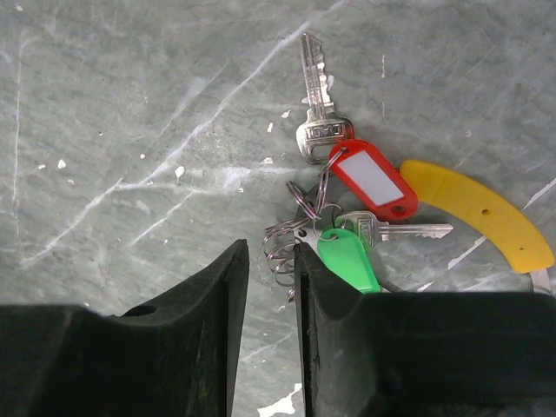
gripper pushed 9 millimeters where it points... still short of the red-tagged key at (x=361, y=167)? True or false? True
Determine the left-right offset of the red-tagged key at (x=361, y=167) from the fingertips. (Unit: mm) No need to be exact. Leave out the unit. Positive means right. 35
